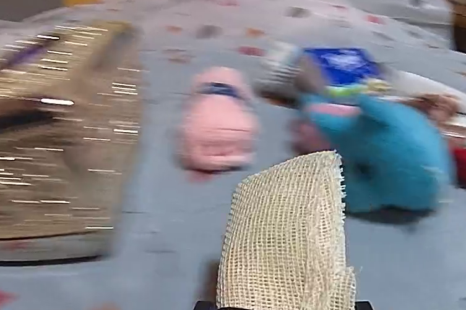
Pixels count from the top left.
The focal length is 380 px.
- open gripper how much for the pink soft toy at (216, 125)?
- About 5.9 cm
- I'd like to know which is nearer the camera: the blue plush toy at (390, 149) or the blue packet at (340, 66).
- The blue plush toy
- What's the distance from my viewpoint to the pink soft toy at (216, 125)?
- About 25.9 cm
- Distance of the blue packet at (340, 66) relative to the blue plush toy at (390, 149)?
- About 14.9 cm
